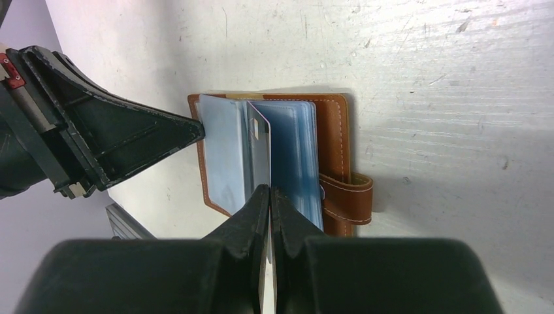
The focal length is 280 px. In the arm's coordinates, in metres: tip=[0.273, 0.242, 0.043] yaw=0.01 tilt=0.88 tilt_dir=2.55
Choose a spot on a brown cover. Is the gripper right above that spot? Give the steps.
Brown cover: pixel (347, 186)
Spot straight below the gripper: (293, 178)
Error right in the picture ≈ 0.032 m
Error up in the picture ≈ 0.006 m, ignoring height (the point only appears below the landing spot because of the viewpoint)
Picture right, in the arm's axes = (cos(yaw), sin(yaw)) = (cos(0.01), sin(0.01)) = (1.000, 0.010)
Picture up, in the arm's axes = (-sin(yaw), cos(yaw)) = (-0.010, 1.000)
Move = error right * picture right + error up * picture up = 0.032 * (1.000, 0.010) + 0.006 * (-0.010, 1.000) = (0.032, 0.006) m
New position = tip + move = (0.273, 0.242) + (0.032, 0.006) = (0.305, 0.248) m
Distance to move = sqrt(0.032^2 + 0.006^2) = 0.033 m
Lined up (within 0.02 m)? 0.033 >= 0.02, so no
